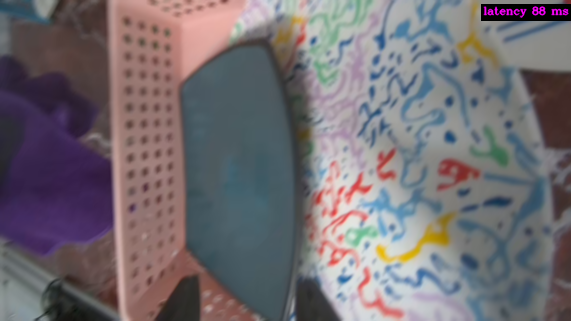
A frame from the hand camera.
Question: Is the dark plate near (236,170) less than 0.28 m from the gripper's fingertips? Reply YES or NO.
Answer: YES

